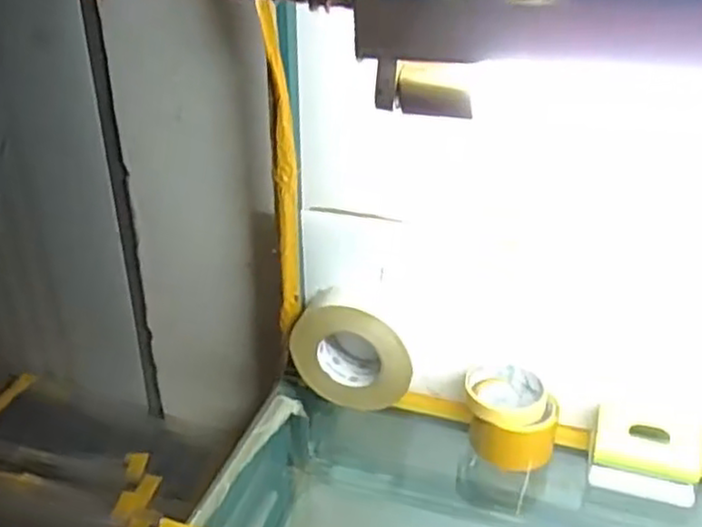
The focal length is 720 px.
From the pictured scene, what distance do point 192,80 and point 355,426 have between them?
507 mm

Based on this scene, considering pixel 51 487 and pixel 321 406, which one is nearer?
pixel 321 406

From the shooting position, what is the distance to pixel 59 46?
3.284ft

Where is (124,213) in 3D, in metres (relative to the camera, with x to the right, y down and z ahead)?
(-0.320, -0.071, 0.997)

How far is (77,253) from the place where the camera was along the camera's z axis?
118.3 cm

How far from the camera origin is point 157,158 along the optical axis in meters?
0.895

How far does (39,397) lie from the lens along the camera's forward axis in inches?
47.47

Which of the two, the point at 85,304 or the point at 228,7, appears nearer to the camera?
the point at 228,7

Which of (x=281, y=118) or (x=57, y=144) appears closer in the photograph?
(x=281, y=118)

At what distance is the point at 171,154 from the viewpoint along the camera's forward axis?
875 millimetres

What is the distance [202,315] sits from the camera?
1.013 m

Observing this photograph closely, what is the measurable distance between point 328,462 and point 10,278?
1.987 ft

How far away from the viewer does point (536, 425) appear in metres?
0.763

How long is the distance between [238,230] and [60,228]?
1.340ft

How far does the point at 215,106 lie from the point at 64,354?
2.027ft

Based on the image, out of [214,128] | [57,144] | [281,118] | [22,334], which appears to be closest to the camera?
[281,118]

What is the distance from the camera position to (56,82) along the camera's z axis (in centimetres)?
102.9

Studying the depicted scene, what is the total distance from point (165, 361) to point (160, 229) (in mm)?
237

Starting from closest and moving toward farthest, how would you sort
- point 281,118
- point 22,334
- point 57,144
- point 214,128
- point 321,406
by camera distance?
1. point 281,118
2. point 214,128
3. point 321,406
4. point 57,144
5. point 22,334

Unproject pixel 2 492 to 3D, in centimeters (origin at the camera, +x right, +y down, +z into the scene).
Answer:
(-52.0, 34.2, 104.0)

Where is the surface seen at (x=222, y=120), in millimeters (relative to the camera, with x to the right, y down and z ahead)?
(-149, -167, 827)

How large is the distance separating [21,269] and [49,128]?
246 mm

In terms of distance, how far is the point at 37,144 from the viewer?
3.484 ft
